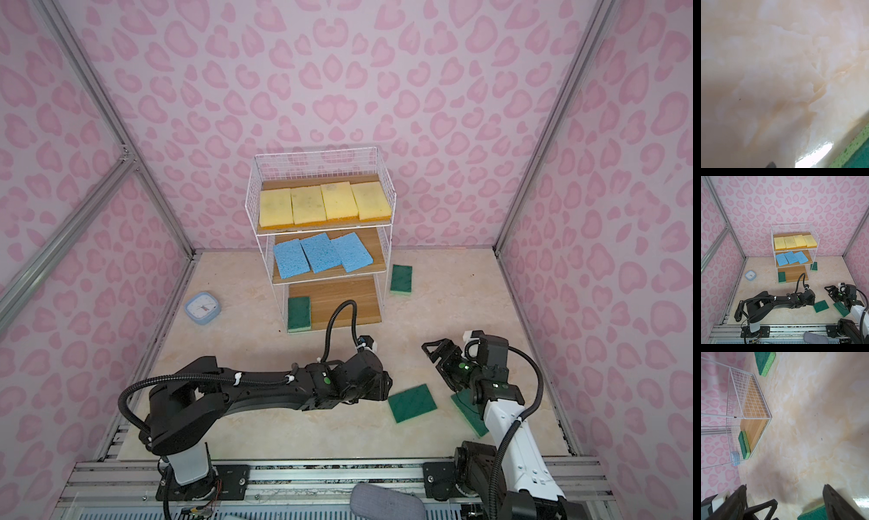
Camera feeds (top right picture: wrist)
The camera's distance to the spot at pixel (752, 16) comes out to 14.0 cm.
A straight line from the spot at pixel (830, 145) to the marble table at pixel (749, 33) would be 11.3 cm long.
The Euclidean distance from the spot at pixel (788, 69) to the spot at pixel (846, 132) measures 8.0 cm.
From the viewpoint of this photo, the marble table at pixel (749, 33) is 13.9 cm away.
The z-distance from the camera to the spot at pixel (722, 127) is 13.2 cm.
